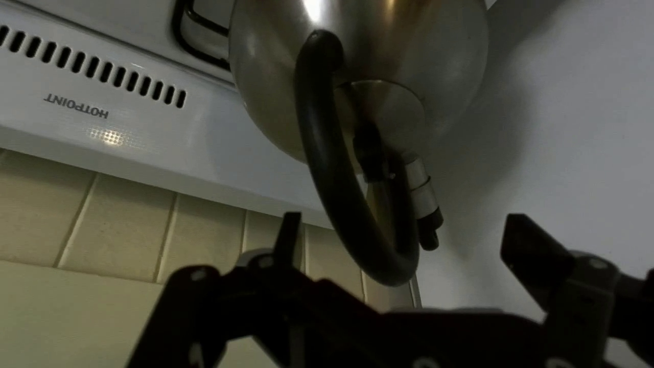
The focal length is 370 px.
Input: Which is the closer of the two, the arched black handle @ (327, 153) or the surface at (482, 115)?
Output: It looks like the arched black handle @ (327, 153) is nearer.
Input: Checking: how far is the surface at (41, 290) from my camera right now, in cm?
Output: Looks like 32.0 centimeters.
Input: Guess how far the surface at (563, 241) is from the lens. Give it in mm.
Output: I'd estimate 327 millimeters.
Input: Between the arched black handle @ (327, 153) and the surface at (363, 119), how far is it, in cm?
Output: I'd say 8.3 centimeters.
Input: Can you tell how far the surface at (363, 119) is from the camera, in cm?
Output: The camera is 22.6 centimeters from the surface at (363, 119).
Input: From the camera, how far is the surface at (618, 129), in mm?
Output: The surface at (618, 129) sits about 310 millimeters away.
